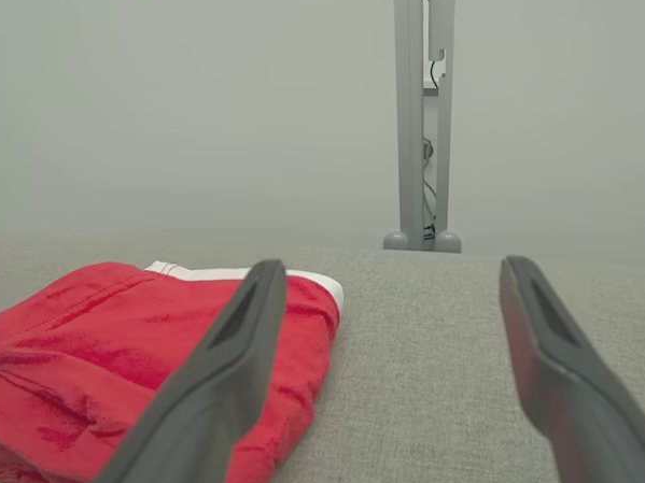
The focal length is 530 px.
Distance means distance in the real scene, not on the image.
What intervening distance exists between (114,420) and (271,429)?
2.62 inches

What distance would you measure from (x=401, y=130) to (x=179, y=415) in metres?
0.677

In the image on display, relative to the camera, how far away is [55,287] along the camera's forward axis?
0.997 feet

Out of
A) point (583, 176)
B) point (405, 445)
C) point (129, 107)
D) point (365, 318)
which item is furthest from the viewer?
point (129, 107)

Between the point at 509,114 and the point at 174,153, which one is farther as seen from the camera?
the point at 174,153

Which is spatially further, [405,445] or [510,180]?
[510,180]

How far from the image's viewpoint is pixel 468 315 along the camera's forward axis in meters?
0.358

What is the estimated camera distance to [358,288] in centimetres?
41.4

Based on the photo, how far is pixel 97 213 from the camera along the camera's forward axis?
91.4 cm

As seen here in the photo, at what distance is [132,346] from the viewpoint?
10.22 inches

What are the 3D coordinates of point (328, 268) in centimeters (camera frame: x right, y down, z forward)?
(0.6, 2.3, 45.5)

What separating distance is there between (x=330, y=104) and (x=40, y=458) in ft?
1.951

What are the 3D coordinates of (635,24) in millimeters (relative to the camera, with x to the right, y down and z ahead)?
(370, -259, 581)

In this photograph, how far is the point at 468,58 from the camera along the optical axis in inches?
25.98

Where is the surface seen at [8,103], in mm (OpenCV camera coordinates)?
(-488, -216, 876)

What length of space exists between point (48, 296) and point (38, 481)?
3.64 inches

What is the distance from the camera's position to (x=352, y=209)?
782mm

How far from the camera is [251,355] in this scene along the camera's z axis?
3.50 inches

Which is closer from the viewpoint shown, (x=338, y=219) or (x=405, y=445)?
(x=405, y=445)

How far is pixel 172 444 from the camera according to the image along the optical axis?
73 mm

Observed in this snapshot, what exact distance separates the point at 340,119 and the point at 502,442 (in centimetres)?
55.6

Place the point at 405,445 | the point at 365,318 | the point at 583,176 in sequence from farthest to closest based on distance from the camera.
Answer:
the point at 583,176
the point at 365,318
the point at 405,445

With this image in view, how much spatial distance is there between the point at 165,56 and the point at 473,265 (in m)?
0.557
